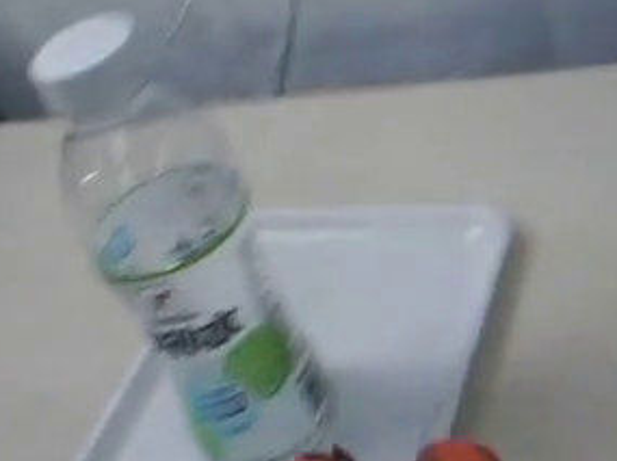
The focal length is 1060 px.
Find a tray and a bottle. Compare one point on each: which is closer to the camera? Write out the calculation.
Tray: at (388, 288), depth ≈ 62.4 cm
Bottle: at (156, 200), depth ≈ 43.0 cm
Comparison: 43.0 < 62.4
Closer: bottle
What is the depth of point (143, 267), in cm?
43.8
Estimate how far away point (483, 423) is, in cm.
53.1
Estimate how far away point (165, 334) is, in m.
0.465
